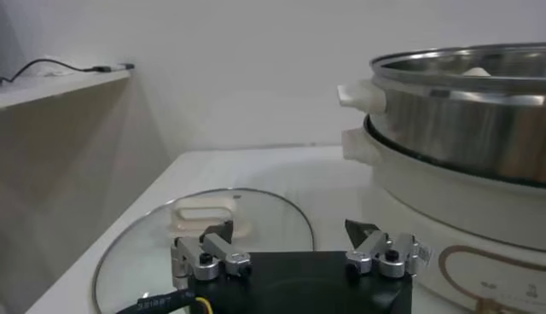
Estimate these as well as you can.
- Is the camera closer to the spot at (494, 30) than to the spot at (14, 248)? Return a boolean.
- True
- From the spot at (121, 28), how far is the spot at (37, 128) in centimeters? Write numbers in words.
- Thirty-six centimetres.
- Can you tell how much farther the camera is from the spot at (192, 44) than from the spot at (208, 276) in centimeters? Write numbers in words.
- Forty-seven centimetres.
